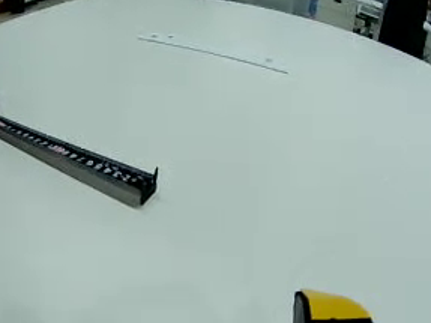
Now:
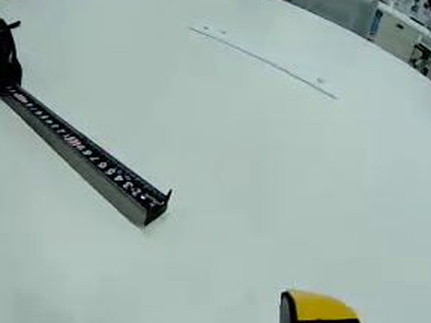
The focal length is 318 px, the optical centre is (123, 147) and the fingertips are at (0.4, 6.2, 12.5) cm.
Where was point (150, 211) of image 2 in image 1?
[143, 190]
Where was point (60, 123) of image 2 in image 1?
[41, 137]
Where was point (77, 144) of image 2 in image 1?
[61, 151]
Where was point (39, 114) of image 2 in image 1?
[20, 134]
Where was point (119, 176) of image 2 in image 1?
[107, 168]
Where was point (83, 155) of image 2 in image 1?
[69, 159]
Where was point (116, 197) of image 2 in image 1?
[107, 187]
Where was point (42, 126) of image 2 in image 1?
[25, 143]
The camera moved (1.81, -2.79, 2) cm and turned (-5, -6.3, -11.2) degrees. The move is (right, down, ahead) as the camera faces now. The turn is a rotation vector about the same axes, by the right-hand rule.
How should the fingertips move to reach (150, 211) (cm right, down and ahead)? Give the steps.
In image 1: (143, 190)
Lens distortion: small
Without the rotation = (143, 190) rotated by (5, 6.3, 11.2) degrees = (172, 169)
Shift in y = 169 - 211 = -42 px
Pixels from centre = 169 - 147 = 22 px
Depth = (focal length × move down - pixels from centre × move ahead) / shift = (318 × (-2.79) - 22 × 2) / (-42) = (-887.22 - 44) / (-42) = -931.22 / (-42) = 22.2 cm
Right of the camera = (x - centre x) × depth / focal length = (150 - 123) × 22.2 / 318 = 1.9 cm
Down from the camera = (y - centre y) × depth / focal length = (211 - 147) × 22.2 / 318 = 4.5 cm
Offset = (right, down, depth) - fingertips = (1.9, 4.5, 22.2) - (0.4, 6.2, 12.5) = (1.5, -1.7, 9.7) cm
Between the fingers? no
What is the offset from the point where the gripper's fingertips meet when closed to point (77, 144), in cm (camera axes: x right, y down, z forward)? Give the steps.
In image 1: (61, 151)
Lens distortion: small
Without the rotation = (61, 151) rotated by (5, 6.3, 11.2) degrees = (99, 115)
Shift in y = 115 - 144 = -29 px
Pixels from centre = 115 - 147 = -32 px
Depth = (focal length × move down - pixels from centre × move ahead) / shift = (318 × (-2.79) - (-32) × 2) / (-29) = (-887.22 - (-64)) / (-29) = -823.22 / (-29) = 28.4 cm
Right of the camera = (x - centre x) × depth / focal length = (77 - 123) × 28.4 / 318 = -4.1 cm
Down from the camera = (y - centre y) × depth / focal length = (144 - 147) × 28.4 / 318 = -0.3 cm
Offset = (right, down, depth) - fingertips = (-4.1, -0.3, 28.4) - (0.4, 6.2, 12.5) = (-4.5, -6.5, 15.9) cm
Between the fingers? no
